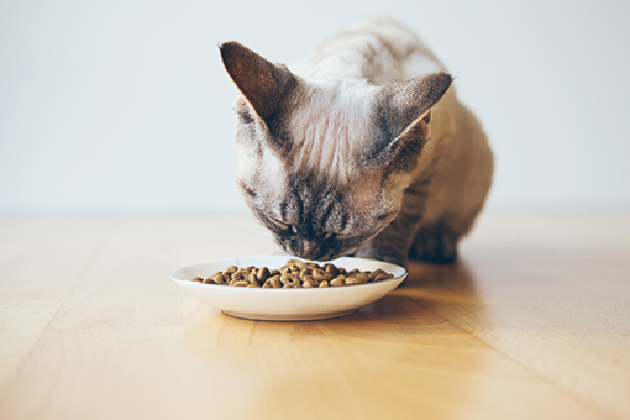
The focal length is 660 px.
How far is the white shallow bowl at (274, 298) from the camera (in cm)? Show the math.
Endpoints: (170, 278), (406, 278)
Physical size ≈ 14.1 cm
Size in the image = 406 - 170 = 236 px
Depth = focal length · physical size / size in the image = 660 · 14.1 / 236 = 39.4 cm
